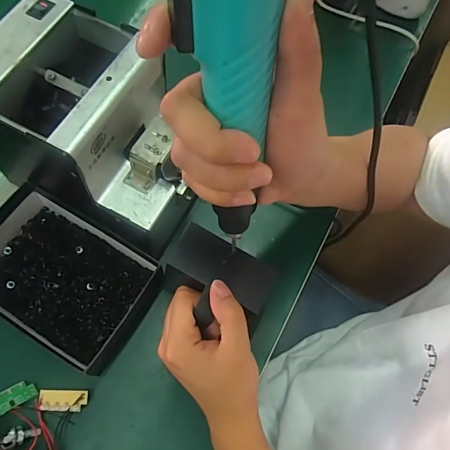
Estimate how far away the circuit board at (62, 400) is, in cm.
32.9
